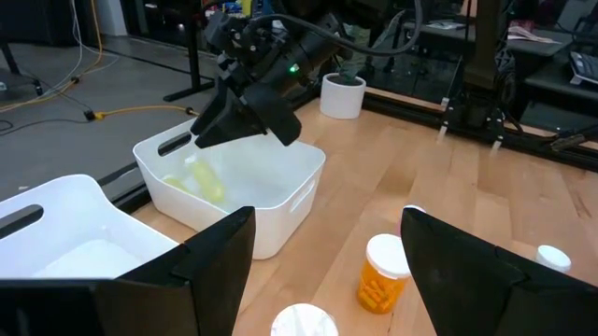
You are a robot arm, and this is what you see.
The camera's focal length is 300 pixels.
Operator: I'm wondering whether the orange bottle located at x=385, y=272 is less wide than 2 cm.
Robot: No
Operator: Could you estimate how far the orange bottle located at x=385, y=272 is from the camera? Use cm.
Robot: 24.9 cm
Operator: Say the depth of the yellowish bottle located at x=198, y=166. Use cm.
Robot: 42.9 cm
